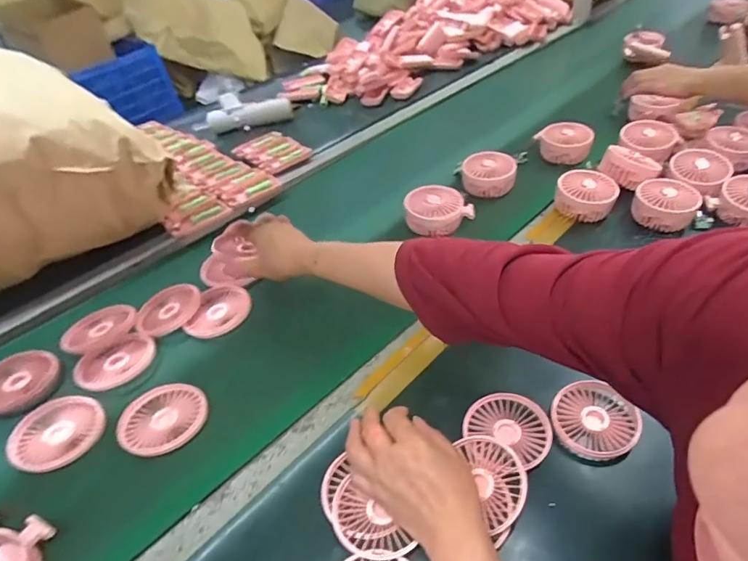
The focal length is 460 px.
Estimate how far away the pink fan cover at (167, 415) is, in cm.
50.8
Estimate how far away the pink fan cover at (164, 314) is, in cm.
61.5
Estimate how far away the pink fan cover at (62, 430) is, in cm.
50.6
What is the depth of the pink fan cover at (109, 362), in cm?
56.7
